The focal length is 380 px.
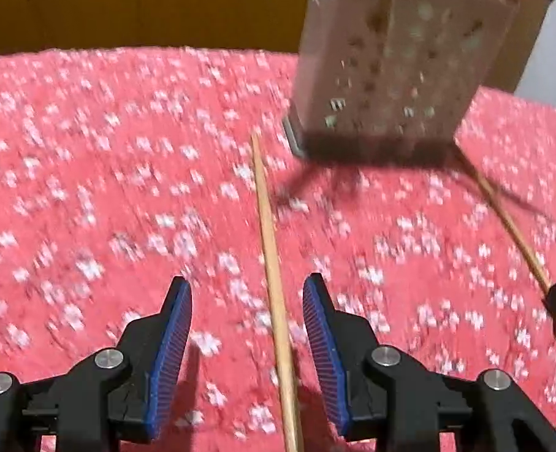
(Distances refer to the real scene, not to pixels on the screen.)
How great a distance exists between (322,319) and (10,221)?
0.606ft

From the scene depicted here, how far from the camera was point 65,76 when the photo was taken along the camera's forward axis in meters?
0.28

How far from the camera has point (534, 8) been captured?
134.9 centimetres

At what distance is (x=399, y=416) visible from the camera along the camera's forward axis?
0.211 ft

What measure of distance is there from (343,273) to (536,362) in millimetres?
135

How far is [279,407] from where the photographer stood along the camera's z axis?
0.484 feet

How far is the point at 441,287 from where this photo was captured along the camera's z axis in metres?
0.20

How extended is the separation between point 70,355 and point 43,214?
8.9cm

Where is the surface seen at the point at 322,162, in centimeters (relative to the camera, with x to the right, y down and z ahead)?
(3.1, -4.4, 26.0)

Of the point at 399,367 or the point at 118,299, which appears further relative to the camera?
the point at 118,299

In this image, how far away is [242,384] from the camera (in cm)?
15.2

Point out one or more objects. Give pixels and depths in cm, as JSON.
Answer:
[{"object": "pale perforated utensil holder", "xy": [396, 56], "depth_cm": 20.5}, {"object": "table", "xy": [4, 191], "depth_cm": 19.1}]

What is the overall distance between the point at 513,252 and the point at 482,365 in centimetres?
9.9

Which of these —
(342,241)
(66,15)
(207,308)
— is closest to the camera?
(207,308)

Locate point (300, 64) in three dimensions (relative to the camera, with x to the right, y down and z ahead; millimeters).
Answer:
(17, -110, 241)

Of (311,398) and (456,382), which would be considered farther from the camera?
(311,398)

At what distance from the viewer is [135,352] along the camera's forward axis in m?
0.08

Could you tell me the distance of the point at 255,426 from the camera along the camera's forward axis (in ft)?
0.46
